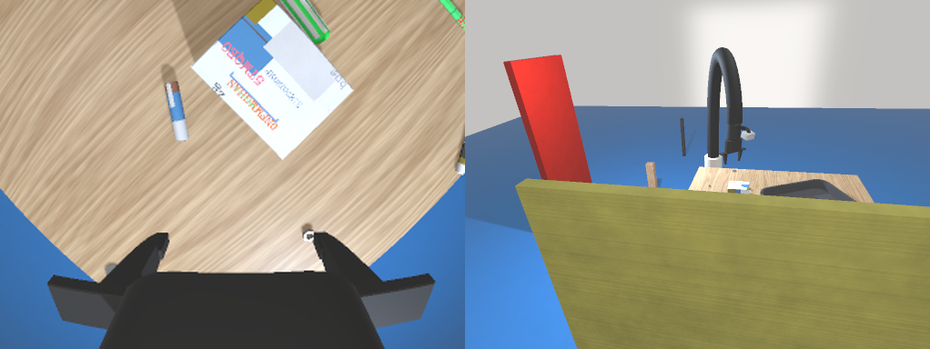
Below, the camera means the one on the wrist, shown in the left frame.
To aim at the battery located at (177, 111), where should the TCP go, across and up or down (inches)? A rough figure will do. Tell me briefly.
Shift it 2 in to the left and 2 in up.
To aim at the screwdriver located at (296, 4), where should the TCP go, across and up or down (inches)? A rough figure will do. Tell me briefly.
Shift it 2 in to the right and 5 in up.
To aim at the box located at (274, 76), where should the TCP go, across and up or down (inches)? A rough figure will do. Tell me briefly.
Shift it 1 in to the right and 3 in up.
